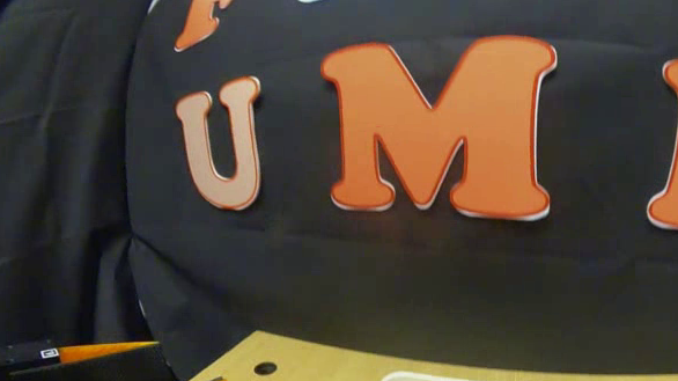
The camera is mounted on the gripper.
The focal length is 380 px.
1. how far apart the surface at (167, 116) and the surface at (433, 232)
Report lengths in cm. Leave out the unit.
69.1
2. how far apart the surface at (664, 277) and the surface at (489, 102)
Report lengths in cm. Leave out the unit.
41.1
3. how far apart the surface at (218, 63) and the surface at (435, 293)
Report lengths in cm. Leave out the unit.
67.0
